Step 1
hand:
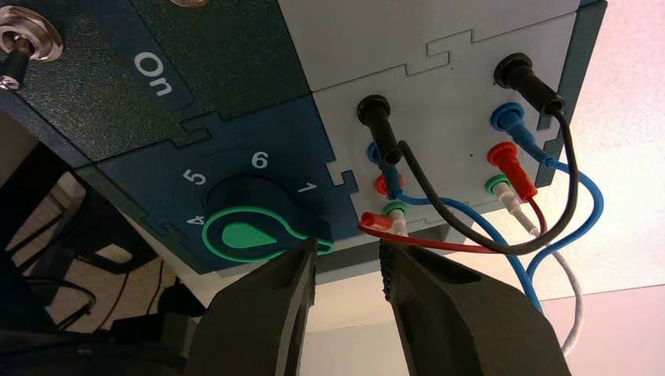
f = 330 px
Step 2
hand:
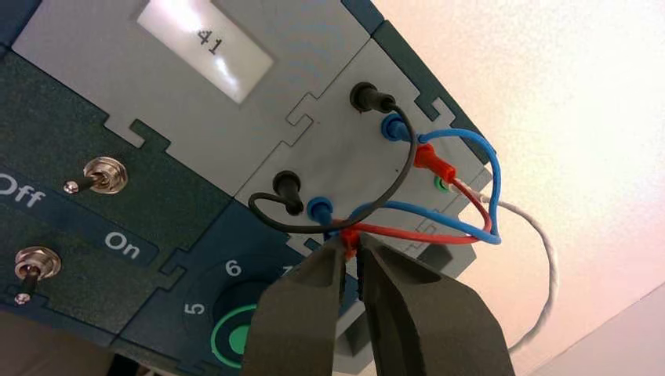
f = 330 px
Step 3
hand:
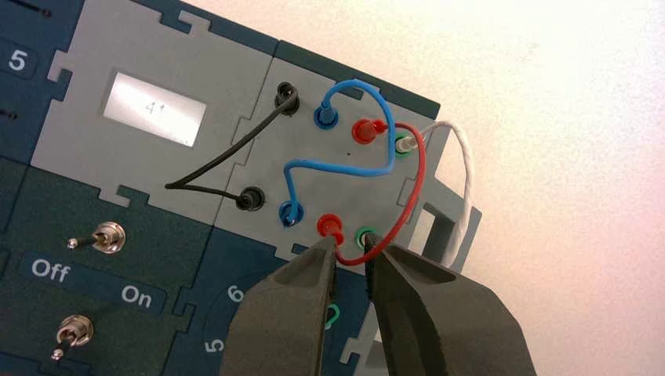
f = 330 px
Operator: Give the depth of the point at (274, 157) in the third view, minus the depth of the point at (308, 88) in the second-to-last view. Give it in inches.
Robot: 1.4 inches
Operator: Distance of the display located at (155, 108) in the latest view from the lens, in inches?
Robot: 7.2 inches
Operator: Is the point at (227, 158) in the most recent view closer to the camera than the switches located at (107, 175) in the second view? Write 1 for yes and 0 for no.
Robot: 0
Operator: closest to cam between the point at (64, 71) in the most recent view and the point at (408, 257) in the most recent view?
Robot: the point at (408, 257) in the most recent view
